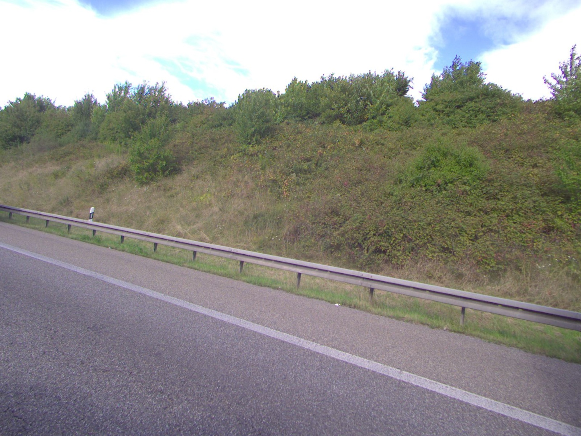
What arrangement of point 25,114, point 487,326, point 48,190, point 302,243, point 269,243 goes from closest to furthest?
point 487,326 < point 302,243 < point 269,243 < point 48,190 < point 25,114

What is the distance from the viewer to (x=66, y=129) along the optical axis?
4704cm

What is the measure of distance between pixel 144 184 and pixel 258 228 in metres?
13.0

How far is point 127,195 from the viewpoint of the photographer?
23723mm

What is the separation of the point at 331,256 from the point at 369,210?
85.7 inches

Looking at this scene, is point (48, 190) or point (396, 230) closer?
point (396, 230)

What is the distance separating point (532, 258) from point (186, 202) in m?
15.8

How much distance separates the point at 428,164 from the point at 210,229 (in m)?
9.69

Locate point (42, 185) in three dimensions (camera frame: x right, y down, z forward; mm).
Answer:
(-20452, -2551, 30064)

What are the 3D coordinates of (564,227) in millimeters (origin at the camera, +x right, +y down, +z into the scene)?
(8674, 308, 11179)

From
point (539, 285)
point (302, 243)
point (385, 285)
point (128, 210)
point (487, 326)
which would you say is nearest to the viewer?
point (385, 285)

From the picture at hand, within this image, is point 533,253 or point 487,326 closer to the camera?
point 487,326

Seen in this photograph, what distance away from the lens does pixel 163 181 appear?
24174 millimetres

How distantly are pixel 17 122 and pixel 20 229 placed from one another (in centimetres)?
4429

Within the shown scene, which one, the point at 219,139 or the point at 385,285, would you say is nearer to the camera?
the point at 385,285

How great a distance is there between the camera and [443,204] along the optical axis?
41.8 feet

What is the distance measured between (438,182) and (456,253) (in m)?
3.24

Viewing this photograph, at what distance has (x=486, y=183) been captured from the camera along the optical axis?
12.6 meters

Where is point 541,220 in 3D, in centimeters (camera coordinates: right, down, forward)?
(793, 7, 1117)

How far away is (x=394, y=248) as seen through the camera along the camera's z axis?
11.9m

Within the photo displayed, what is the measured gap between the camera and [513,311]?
6512 mm

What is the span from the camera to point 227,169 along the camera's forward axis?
2508 centimetres

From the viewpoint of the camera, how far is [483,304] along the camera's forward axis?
22.4 ft
